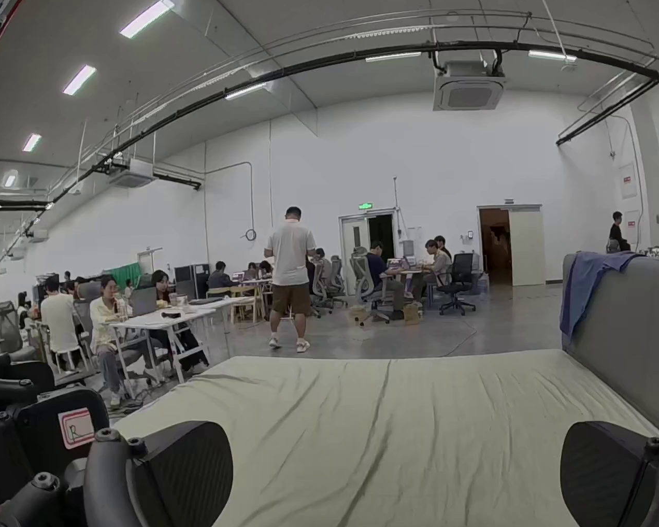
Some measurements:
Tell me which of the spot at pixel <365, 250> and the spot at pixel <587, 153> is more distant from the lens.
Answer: spot at pixel <587, 153>
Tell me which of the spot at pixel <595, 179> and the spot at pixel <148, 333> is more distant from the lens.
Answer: spot at pixel <595, 179>
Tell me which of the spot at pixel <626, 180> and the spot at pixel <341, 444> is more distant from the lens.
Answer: spot at pixel <626, 180>
